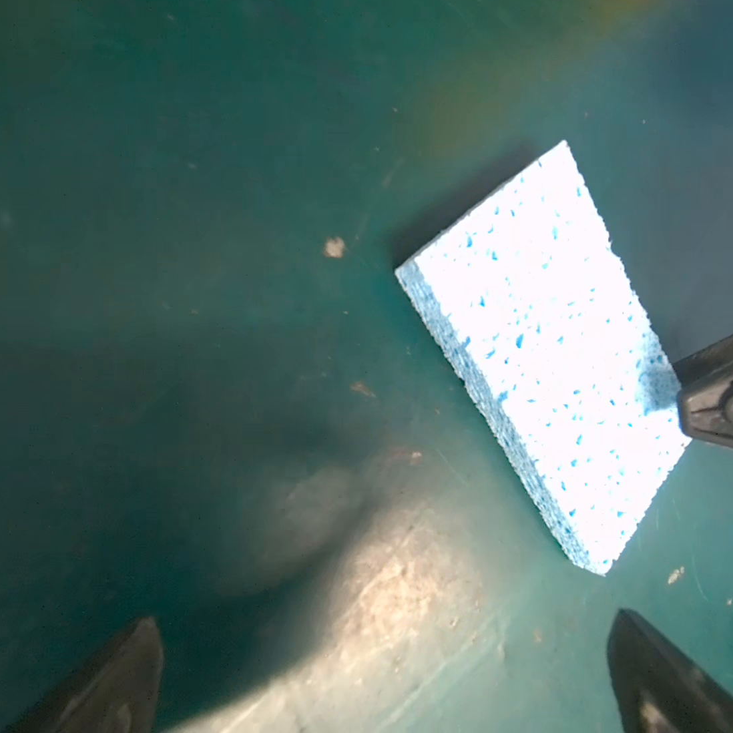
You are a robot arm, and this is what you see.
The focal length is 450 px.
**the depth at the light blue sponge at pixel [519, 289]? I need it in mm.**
approx. 141 millimetres

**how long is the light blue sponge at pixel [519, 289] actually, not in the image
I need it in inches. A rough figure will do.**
approx. 5 inches

